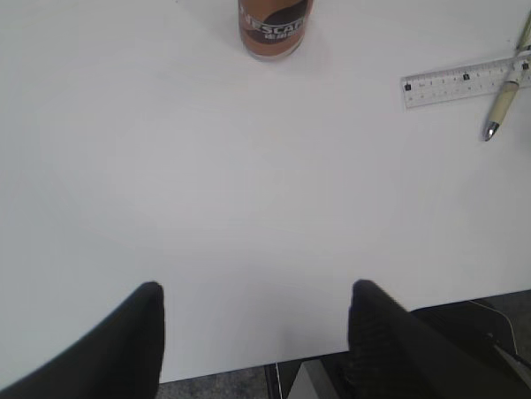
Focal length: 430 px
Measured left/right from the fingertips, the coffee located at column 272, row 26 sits 1.4 cm to the right.
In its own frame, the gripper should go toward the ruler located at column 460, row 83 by 18.3 cm to the right and 2.8 cm up.
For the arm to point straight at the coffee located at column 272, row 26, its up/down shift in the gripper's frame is 7.5 cm up.
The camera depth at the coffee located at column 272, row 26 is 32.5 cm.
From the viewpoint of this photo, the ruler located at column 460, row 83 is 38.8 cm away.
